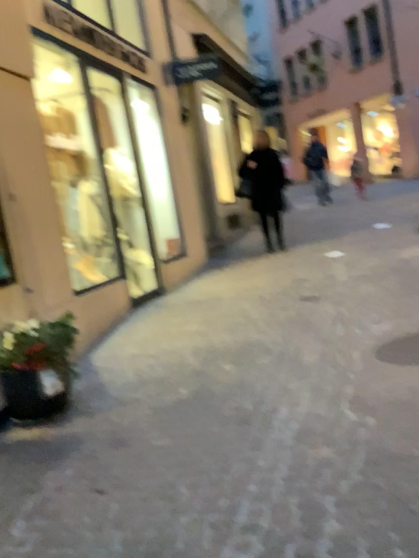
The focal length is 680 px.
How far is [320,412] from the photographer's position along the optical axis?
3.50 metres

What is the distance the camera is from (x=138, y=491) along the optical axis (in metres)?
2.98

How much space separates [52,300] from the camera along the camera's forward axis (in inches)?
195

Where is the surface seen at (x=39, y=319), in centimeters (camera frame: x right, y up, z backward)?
(-108, -26, -441)

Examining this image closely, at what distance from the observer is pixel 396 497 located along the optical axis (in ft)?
8.18

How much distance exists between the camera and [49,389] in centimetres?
408

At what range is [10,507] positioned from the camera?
305 cm

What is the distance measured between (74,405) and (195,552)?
6.49 feet

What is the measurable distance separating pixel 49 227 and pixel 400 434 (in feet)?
9.96

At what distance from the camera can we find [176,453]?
332cm

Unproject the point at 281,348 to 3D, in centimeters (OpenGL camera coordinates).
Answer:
(51, -48, -478)

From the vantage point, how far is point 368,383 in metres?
3.76

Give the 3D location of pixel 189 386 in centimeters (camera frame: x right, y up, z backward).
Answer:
(-12, -67, -430)

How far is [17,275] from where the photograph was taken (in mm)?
4676
